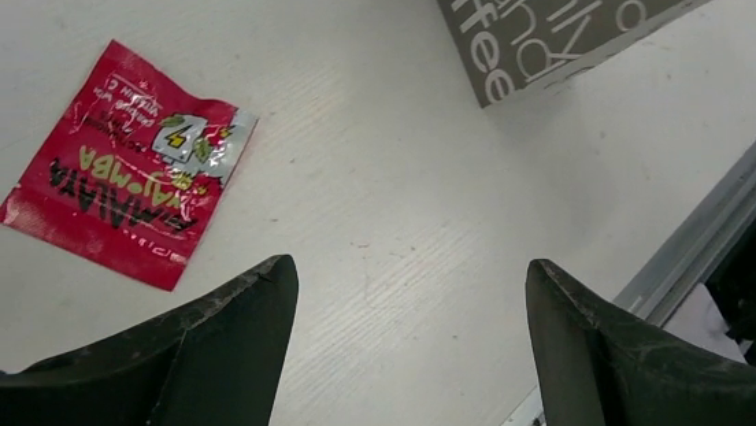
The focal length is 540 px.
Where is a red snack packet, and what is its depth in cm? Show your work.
Location: (126, 180)
Edges: (83, 255), (175, 84)
Size in pixels = √((175 − 83)² + (255 − 84)²) = 194 px
Physical size ≈ 10.2 cm
Distance = focal length × physical size ÷ size in pixels = 540 × 10.2 ÷ 194 = 28.4 cm
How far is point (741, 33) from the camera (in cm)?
52.3
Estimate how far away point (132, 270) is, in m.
0.282
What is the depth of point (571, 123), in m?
0.420
